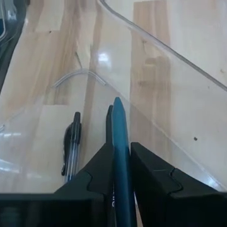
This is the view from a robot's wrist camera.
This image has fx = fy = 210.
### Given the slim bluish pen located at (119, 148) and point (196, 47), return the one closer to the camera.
Of the two, the slim bluish pen located at (119, 148) and point (196, 47), the one nearest the camera is the slim bluish pen located at (119, 148).

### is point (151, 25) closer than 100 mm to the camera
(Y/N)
N.

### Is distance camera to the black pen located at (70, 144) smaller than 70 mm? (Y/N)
N.

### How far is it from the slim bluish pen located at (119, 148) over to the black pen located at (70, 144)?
As the crow flies, the slim bluish pen located at (119, 148) to the black pen located at (70, 144) is 83 mm.

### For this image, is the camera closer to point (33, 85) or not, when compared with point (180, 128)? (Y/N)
N.

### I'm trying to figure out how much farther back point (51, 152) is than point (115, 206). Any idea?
The camera's distance to point (51, 152) is greater than its distance to point (115, 206) by 96 mm.

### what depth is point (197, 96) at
The distance from the camera to point (197, 96) is 187 mm.

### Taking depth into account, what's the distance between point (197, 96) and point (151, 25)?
Point (151, 25) lies at a distance from point (197, 96) of about 97 mm.

